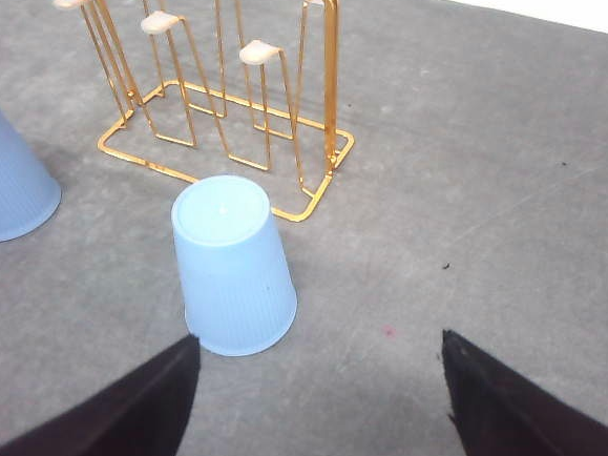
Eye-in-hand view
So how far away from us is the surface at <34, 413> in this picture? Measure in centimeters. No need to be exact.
About 31 cm
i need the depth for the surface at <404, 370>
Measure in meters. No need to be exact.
About 0.32 m
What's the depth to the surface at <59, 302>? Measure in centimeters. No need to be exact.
About 36 cm
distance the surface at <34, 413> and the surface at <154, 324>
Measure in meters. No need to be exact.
About 0.09 m
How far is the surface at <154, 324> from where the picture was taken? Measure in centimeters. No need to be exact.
About 35 cm
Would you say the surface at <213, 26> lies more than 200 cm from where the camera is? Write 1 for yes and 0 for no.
0
